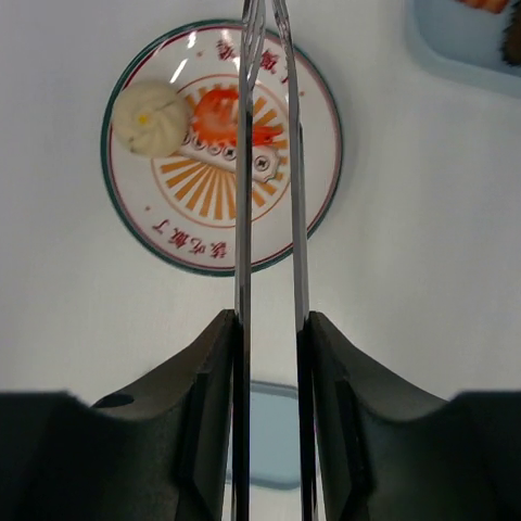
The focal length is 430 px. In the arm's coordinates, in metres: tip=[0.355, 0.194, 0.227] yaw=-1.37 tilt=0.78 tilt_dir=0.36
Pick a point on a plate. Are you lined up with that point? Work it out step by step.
Plate: pixel (175, 200)
Going straight down, the gripper lands at: (316, 261)
Gap right in the image ≈ -0.121 m
Gap up in the image ≈ 0.052 m
Image right, in the arm's axes = (cos(yaw), sin(yaw)) = (cos(-1.37), sin(-1.37)) = (0.199, -0.980)
Image up, in the arm's axes = (-sin(yaw), cos(yaw)) = (0.980, 0.199)
Move = gap right × image right + gap up × image up = -0.121 × (0.199, -0.980) + 0.052 × (0.980, 0.199) = (0.027, 0.129) m
Target = tip + move = (0.355, 0.194) + (0.027, 0.129) = (0.382, 0.323) m
Distance to move = √(0.027² + 0.129²) = 0.132 m
Lined up (within 0.02 m)? 0.132 ≥ 0.02, so no
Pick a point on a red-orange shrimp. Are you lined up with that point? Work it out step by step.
Red-orange shrimp: pixel (215, 118)
Going straight down, the gripper lands at: (316, 261)
Gap right in the image ≈ -0.080 m
Gap up in the image ≈ 0.116 m
Image right, in the arm's axes = (cos(yaw), sin(yaw)) = (cos(-1.37), sin(-1.37)) = (0.199, -0.980)
Image up, in the arm's axes = (-sin(yaw), cos(yaw)) = (0.980, 0.199)
Move = gap right × image right + gap up × image up = -0.080 × (0.199, -0.980) + 0.116 × (0.980, 0.199) = (0.098, 0.101) m
Target = tip + move = (0.355, 0.194) + (0.098, 0.101) = (0.453, 0.295) m
Distance to move = √(0.098² + 0.101²) = 0.141 m
Lined up (within 0.02 m)? 0.141 ≥ 0.02, so no
